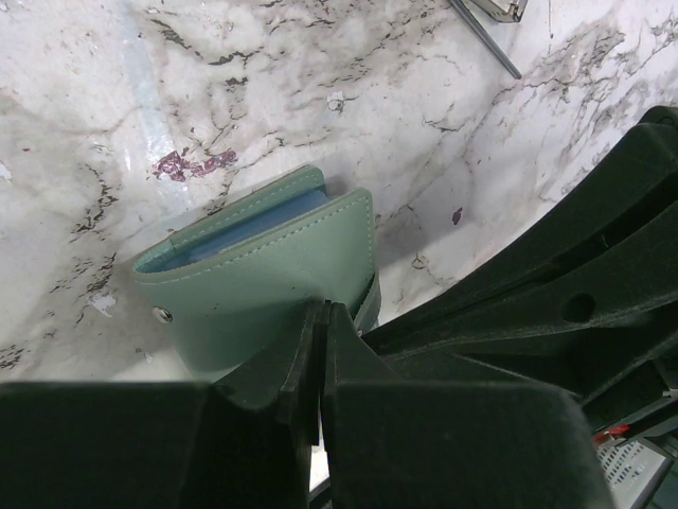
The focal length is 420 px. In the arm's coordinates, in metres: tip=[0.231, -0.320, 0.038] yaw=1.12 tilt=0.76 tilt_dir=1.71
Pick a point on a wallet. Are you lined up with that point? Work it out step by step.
Wallet: at (229, 281)
Going straight down, the gripper lands at: (284, 283)
Gap right in the picture: about -0.031 m
Gap up in the picture: about 0.021 m
Picture right, in the arm's axes = (cos(yaw), sin(yaw)) = (cos(1.12), sin(1.12)) = (0.436, 0.900)
Picture up, in the arm's axes = (-sin(yaw), cos(yaw)) = (-0.900, 0.436)
Move = gap right * picture right + gap up * picture up = -0.031 * (0.436, 0.900) + 0.021 * (-0.900, 0.436) = (-0.032, -0.019) m
New position = tip + move = (0.231, -0.320) + (-0.032, -0.019) = (0.199, -0.339) m
Distance to move = sqrt((-0.032)^2 + (-0.019)^2) = 0.037 m
Lined up (within 0.02 m)? 0.037 >= 0.02, so no
